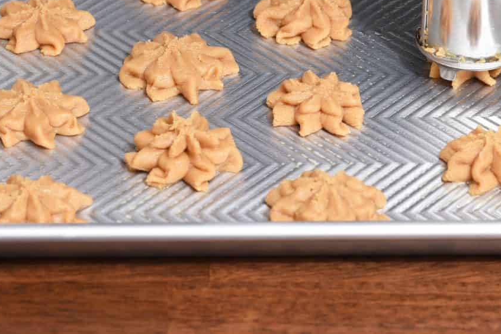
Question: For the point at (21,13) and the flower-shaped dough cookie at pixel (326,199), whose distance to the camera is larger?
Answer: the point at (21,13)

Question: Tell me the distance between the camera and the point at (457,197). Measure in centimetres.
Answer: 72.7 cm

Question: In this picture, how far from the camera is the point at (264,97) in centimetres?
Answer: 79.2 cm

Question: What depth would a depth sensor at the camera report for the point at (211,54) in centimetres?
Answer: 80.6 cm

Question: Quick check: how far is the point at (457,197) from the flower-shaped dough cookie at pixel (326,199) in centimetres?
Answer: 6.3 cm

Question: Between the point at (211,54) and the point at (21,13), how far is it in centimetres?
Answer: 10.3 cm

